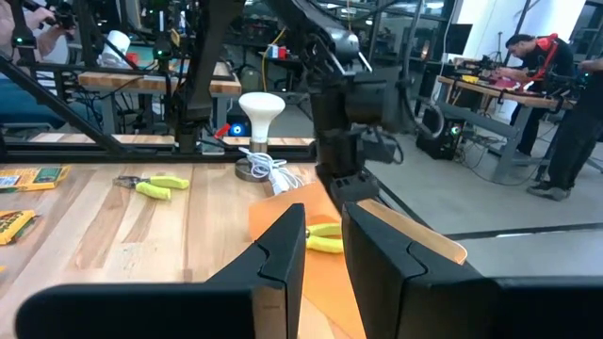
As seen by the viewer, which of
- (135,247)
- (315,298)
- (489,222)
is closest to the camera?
(315,298)

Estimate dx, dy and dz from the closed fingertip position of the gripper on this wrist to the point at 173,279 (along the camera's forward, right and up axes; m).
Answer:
(0.277, -0.170, -0.124)

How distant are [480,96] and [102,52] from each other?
11.747 ft

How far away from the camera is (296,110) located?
14.299ft

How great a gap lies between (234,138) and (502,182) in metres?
3.045

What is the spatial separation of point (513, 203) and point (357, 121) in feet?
9.246

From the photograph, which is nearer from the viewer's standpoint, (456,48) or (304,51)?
(304,51)

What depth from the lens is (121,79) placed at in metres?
1.477

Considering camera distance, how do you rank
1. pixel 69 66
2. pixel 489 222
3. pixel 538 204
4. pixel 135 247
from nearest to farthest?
pixel 135 247 → pixel 69 66 → pixel 489 222 → pixel 538 204

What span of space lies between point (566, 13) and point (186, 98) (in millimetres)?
4498

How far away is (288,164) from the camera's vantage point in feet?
2.470

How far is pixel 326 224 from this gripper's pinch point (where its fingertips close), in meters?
0.402

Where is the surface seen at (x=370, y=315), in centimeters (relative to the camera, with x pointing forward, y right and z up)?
(8.6, 2.0, -4.2)

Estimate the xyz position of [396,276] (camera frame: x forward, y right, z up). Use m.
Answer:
(0.067, 0.021, -0.024)

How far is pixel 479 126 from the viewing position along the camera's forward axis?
309.4 centimetres

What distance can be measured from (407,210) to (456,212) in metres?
0.400

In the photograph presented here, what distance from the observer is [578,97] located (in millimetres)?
2487

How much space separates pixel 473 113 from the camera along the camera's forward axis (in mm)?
3165

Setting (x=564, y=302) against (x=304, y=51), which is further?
(x=304, y=51)

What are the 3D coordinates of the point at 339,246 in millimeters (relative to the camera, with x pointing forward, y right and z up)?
(453, 58, -117)

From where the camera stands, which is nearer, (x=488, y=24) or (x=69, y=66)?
(x=69, y=66)

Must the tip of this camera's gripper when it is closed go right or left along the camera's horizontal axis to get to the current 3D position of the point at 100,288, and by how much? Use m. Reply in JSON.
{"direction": "left", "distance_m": 0.034}

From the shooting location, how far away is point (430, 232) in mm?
442

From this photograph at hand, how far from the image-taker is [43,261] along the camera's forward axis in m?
0.387

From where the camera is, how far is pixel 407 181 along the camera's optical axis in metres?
2.725

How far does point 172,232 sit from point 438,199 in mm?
2421

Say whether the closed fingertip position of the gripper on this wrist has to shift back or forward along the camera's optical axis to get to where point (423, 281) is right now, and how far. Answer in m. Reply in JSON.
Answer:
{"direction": "back", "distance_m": 0.050}
